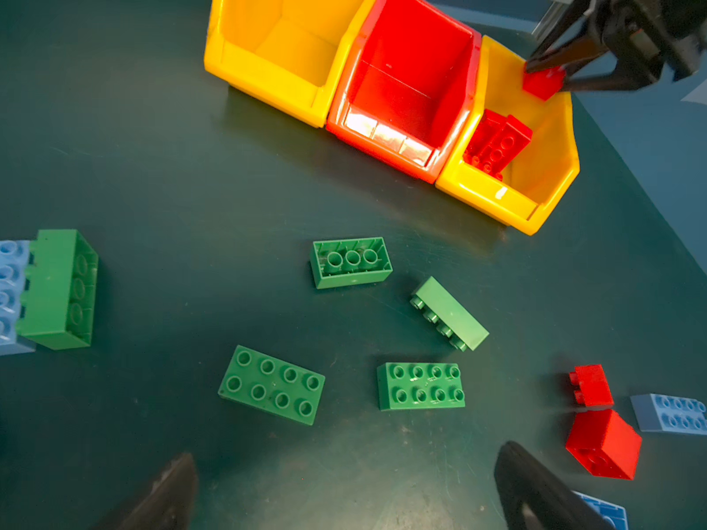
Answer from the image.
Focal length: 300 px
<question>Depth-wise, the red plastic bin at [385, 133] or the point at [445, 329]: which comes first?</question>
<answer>point at [445, 329]</answer>
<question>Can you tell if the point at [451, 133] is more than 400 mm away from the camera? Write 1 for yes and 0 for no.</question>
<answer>0</answer>
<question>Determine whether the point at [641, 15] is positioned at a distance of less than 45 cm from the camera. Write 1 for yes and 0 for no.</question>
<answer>1</answer>
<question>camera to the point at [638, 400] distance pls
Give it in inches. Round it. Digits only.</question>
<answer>12</answer>
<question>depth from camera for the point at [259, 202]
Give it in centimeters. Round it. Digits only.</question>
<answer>27</answer>
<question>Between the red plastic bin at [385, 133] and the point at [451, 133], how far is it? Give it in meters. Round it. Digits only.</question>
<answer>0.06</answer>
